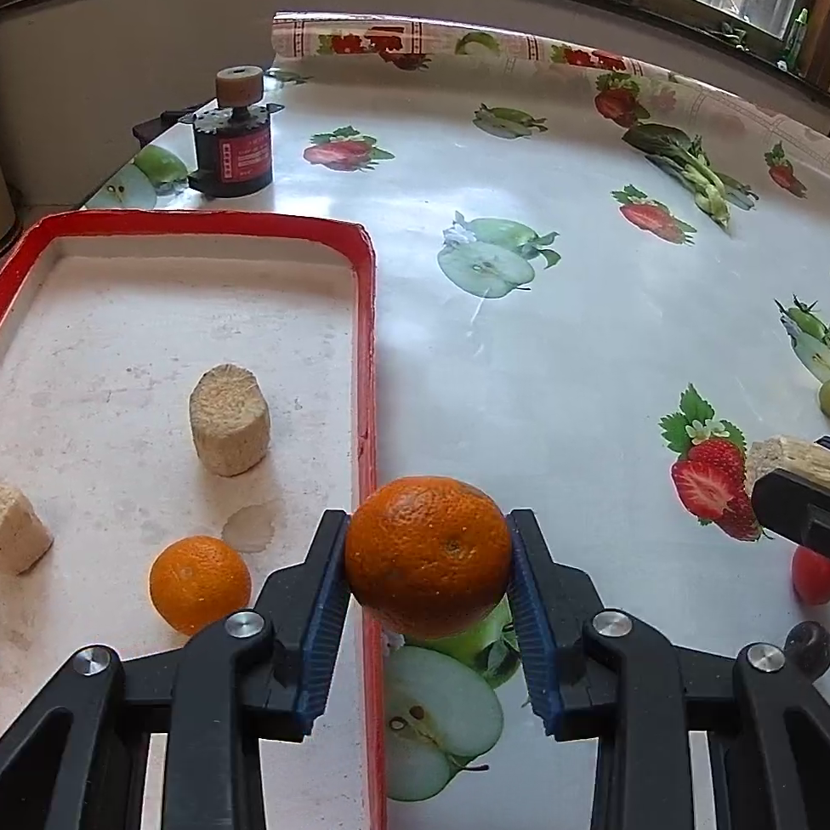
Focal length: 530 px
Input: What horizontal direction, left or right, takes the shallow red-rimmed tray @ (95, 298) to the orange @ (426, 547) in this picture?
Output: Right
Input: Relative to the camera, is the shallow red-rimmed tray @ (95, 298) closer or farther than the orange @ (426, 547)?
Output: Farther
Input: Is the orange @ (426, 547) too wide to fit between gripper fingers opened all the way to 2 cm? (Y/N)
Output: Y
Input: To reach the orange @ (426, 547), which vertical direction in the picture must the shallow red-rimmed tray @ (95, 298) travel?
Output: Down
